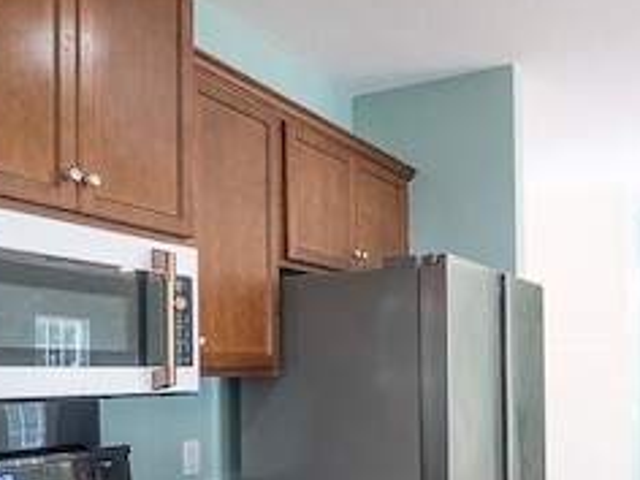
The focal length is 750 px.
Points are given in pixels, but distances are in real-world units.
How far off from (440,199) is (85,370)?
1.88 meters

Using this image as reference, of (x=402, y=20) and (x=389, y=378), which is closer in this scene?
(x=389, y=378)

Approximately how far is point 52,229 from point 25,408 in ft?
1.80

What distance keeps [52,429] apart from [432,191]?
6.07 feet

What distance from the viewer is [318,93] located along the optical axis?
342 centimetres

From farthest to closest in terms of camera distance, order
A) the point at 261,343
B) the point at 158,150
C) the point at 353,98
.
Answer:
the point at 353,98, the point at 261,343, the point at 158,150

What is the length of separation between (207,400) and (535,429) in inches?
48.1

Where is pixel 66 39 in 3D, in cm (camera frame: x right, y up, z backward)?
(-52, 42, -190)

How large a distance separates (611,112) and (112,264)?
2682 mm

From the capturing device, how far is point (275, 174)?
2.63 metres

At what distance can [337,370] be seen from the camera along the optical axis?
95.6 inches

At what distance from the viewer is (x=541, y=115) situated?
376 centimetres

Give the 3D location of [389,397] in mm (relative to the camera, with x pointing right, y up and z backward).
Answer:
(218, -488, -2291)

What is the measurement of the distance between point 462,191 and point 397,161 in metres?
0.30

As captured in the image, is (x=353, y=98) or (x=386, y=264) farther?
(x=353, y=98)

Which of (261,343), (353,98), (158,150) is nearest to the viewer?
(158,150)

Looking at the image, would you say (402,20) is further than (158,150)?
Yes

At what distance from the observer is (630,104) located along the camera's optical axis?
3534 mm

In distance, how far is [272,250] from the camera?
2.58 meters

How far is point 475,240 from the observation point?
124 inches

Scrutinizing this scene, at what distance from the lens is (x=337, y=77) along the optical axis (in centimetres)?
343

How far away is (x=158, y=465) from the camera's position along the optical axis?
2.44 m

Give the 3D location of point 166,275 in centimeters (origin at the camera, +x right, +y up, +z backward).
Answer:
(-36, -10, -202)
